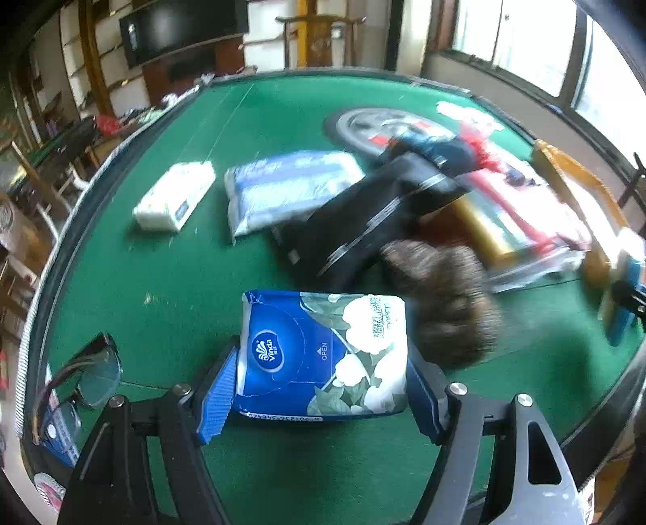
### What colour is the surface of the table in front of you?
The table's surface is green.

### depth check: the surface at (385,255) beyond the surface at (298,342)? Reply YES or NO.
YES

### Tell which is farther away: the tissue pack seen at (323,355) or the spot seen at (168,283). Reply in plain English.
I think the spot seen at (168,283).

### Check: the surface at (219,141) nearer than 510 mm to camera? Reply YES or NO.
YES

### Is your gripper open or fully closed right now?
Your gripper is open, with its jaws apart on either side of a packet.

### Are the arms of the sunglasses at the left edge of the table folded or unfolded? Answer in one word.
Unfolded

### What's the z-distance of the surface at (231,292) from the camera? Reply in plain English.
151 mm or so.

